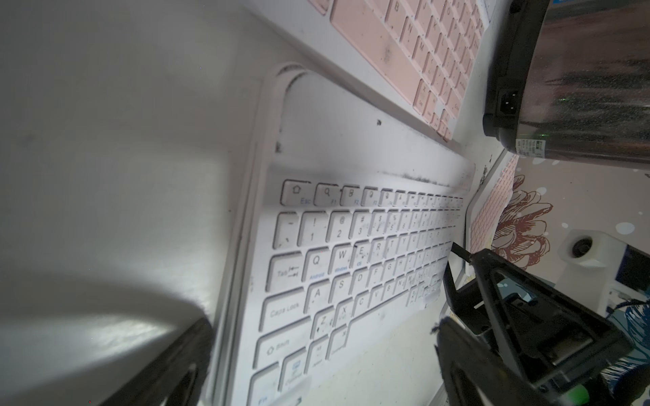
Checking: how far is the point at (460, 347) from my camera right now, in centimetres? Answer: 7.9 cm.
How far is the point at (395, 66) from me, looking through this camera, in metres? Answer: 0.126 m.
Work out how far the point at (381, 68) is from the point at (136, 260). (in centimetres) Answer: 12.8 cm.
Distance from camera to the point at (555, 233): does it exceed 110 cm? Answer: No.
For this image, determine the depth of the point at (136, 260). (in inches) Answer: 2.7 in.
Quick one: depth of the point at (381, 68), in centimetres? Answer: 11.8 cm.
